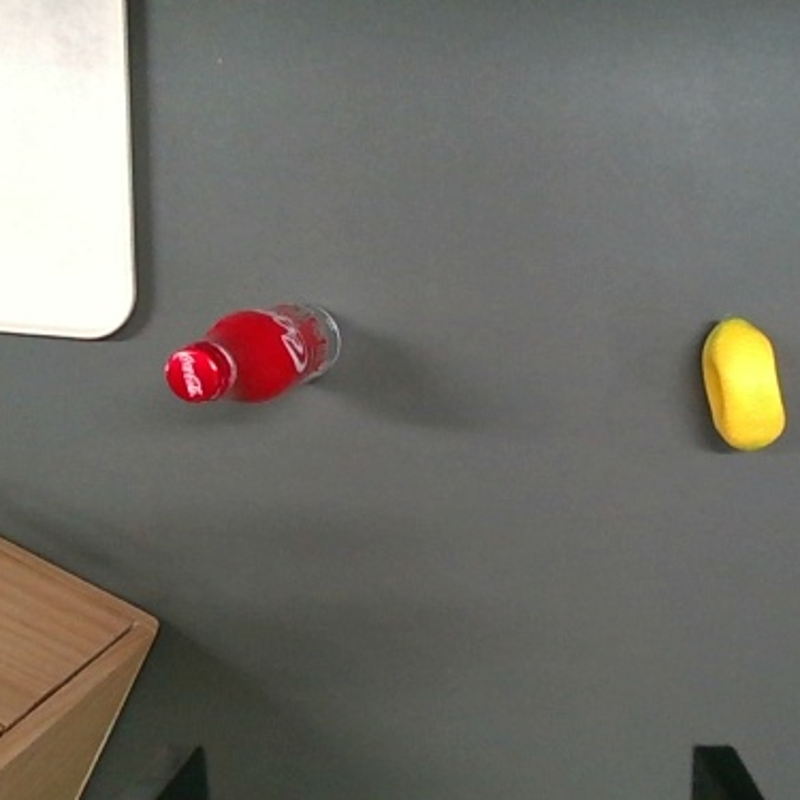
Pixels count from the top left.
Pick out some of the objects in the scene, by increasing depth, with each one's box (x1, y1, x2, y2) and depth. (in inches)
red soda bottle: [166, 305, 339, 403]; 16.7 in
yellow computer mouse: [702, 318, 785, 450]; 19.9 in

